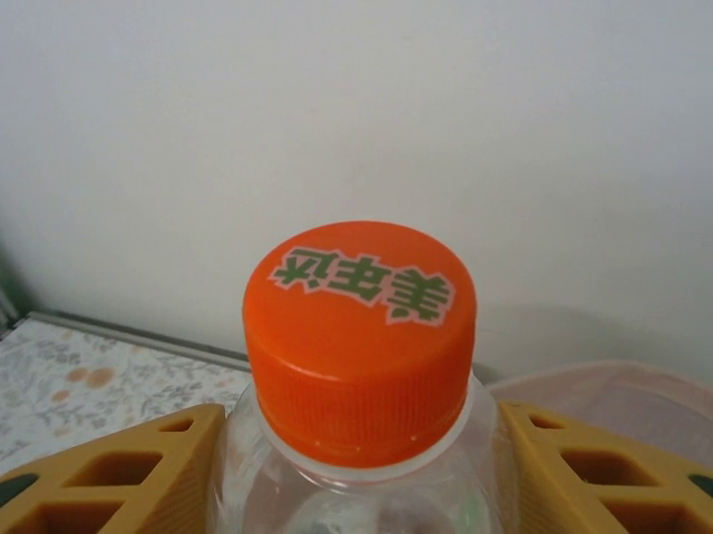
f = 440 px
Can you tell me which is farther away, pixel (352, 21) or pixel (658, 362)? pixel (658, 362)
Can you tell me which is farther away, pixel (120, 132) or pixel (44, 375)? pixel (44, 375)
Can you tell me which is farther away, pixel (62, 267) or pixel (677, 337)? pixel (62, 267)
